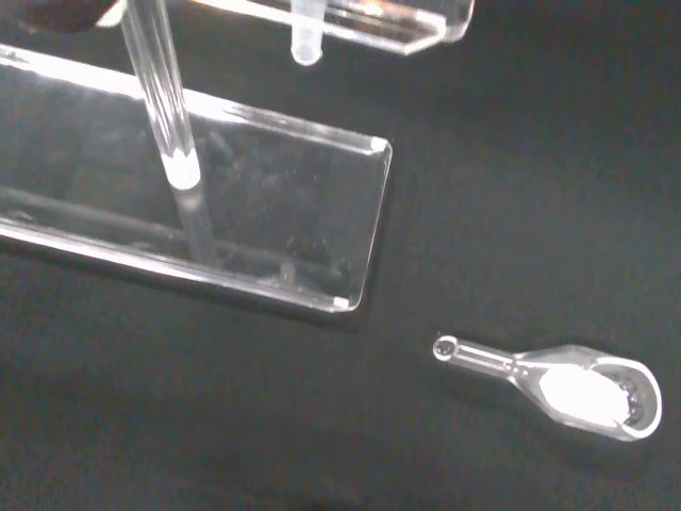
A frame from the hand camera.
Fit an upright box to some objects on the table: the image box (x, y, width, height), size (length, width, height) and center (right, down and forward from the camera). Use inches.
clear glass spoon: [433, 335, 229, 106], [4.1, 1.3, 0.9], [3.8, 2.2, 11.9] in

